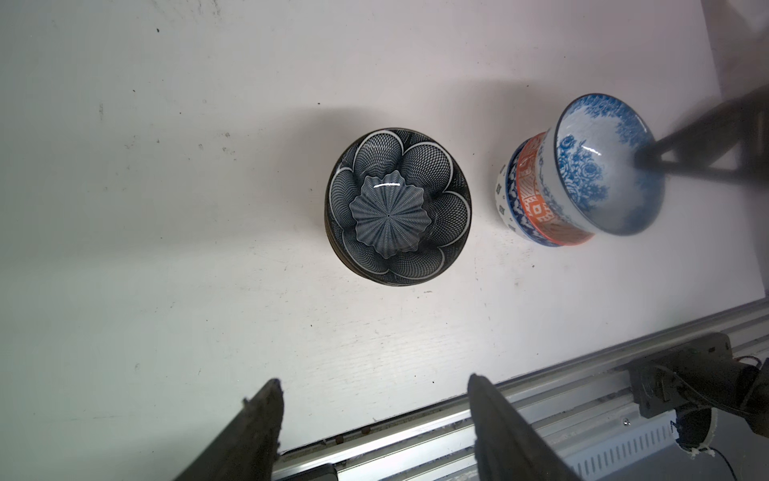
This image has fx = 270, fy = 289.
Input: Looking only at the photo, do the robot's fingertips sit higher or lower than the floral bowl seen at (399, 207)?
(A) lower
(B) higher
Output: (A)
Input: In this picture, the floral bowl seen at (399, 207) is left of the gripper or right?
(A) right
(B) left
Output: (A)
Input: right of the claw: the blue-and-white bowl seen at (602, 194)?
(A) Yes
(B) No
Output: (A)
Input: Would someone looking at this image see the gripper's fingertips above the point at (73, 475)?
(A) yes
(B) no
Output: (A)
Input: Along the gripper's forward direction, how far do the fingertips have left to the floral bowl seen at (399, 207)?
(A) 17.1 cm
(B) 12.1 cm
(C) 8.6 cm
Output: (A)
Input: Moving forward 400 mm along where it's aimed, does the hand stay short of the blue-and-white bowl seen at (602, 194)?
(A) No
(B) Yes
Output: (A)
